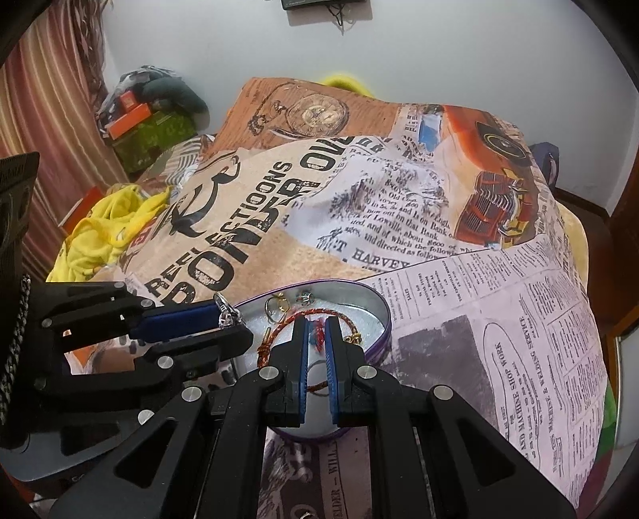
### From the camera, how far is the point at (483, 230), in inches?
About 8.4 in.

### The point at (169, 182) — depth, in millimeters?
About 781 mm.

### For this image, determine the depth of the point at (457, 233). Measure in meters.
About 0.210 m.

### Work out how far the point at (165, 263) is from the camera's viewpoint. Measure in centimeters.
About 19.8 cm.

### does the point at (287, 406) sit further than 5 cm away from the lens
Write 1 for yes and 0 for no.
1

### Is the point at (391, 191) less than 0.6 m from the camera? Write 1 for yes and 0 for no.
1

